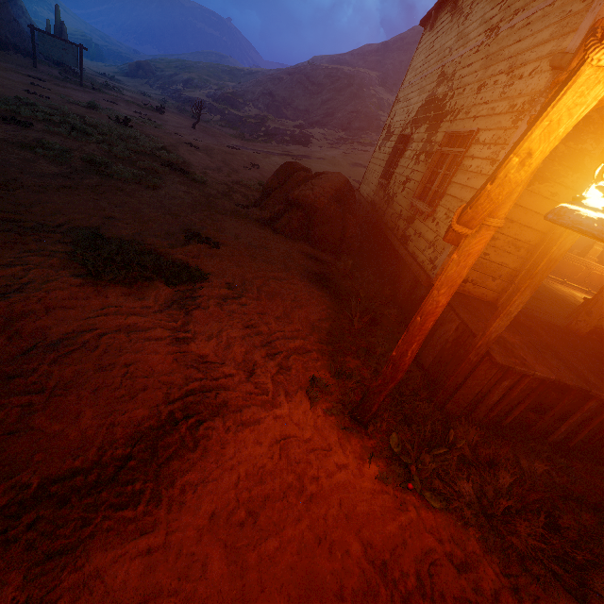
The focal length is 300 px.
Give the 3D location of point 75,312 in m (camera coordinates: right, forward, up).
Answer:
(-2.36, 3.16, -0.11)

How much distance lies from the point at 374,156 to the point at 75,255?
1188cm

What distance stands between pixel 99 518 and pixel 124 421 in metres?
0.68

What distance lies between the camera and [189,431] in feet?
8.16

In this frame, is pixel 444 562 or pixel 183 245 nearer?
pixel 444 562

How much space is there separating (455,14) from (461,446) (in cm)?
1092

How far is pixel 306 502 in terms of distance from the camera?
2.34 m

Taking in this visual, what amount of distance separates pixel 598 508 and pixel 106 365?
533 cm

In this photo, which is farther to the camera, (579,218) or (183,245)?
(183,245)

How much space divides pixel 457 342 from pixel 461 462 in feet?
4.92

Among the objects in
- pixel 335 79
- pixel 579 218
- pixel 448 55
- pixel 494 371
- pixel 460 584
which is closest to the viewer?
pixel 579 218

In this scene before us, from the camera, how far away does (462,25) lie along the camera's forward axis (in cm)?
741

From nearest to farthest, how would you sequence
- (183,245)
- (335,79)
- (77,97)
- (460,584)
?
(460,584)
(183,245)
(77,97)
(335,79)

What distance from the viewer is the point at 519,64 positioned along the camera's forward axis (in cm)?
452

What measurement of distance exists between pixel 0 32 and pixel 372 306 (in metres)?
32.2

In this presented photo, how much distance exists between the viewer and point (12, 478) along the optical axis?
184 cm

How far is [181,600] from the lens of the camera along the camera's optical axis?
1663mm

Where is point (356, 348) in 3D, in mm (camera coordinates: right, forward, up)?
(790, 4395, -680)

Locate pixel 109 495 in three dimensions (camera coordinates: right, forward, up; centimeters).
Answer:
(-124, 194, -124)

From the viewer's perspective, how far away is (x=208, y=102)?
3394cm

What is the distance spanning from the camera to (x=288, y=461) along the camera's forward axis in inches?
101

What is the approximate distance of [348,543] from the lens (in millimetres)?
2184

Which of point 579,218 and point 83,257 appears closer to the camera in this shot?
point 579,218
